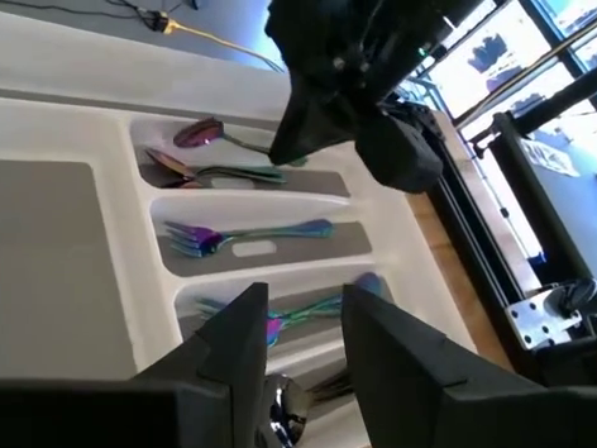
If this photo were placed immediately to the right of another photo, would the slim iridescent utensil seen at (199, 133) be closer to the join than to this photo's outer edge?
yes
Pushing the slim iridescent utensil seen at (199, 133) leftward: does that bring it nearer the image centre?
no
